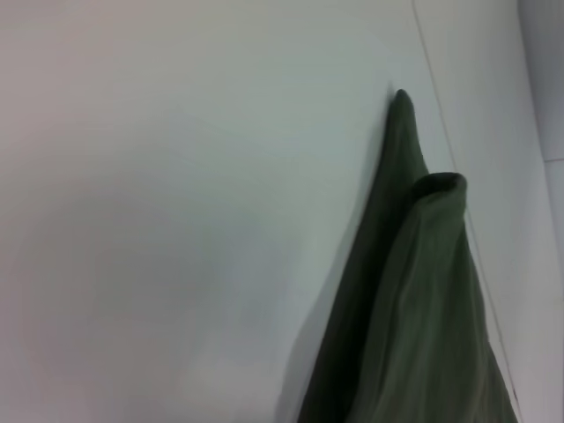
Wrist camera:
camera to the point at (138,245) distance pls
(in m) Return JSON.
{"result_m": 0.138}

camera to the point at (211,196) distance pls
(in m) Return JSON.
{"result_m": 0.166}

camera to the point at (110,107) distance pls
(in m) Return JSON.
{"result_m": 0.134}

camera to the point at (558,47) distance pls
(in m) Return JSON.
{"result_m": 0.889}

